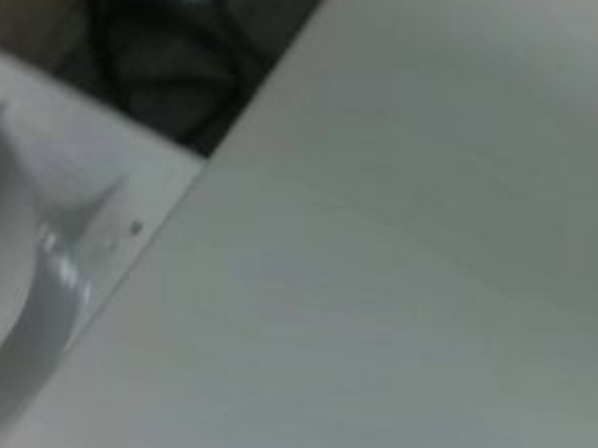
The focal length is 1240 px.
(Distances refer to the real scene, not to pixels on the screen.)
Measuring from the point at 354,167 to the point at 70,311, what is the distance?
546mm

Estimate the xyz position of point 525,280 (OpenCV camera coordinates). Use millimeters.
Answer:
(52, 13, 283)

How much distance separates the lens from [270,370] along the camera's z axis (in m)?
0.28

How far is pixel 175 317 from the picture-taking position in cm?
28.6

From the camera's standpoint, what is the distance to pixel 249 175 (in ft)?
0.99

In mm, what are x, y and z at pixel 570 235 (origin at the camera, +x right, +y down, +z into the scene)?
(63, 3, 287)

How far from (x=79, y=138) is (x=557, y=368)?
26.11 inches

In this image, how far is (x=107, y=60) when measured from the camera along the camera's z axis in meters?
1.24

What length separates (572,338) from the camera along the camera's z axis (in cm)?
27.6

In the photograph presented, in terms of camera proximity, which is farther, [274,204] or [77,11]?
[77,11]

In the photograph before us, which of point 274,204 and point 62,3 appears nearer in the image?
point 274,204

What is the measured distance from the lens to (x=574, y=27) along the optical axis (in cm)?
31.3

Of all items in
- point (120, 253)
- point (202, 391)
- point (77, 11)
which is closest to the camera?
point (202, 391)

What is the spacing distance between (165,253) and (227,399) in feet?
0.13

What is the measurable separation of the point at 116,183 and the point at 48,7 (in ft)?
1.50

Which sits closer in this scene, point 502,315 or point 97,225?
point 502,315

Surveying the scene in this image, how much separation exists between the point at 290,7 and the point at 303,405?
3.343 feet

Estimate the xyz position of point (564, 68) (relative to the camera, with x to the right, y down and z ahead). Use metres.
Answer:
(0.066, -0.039, 0.308)

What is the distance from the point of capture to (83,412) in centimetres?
27.7

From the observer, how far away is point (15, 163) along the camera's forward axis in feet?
2.42

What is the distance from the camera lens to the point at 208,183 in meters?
0.30

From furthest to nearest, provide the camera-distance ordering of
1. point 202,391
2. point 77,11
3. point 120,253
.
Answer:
point 77,11 > point 120,253 > point 202,391
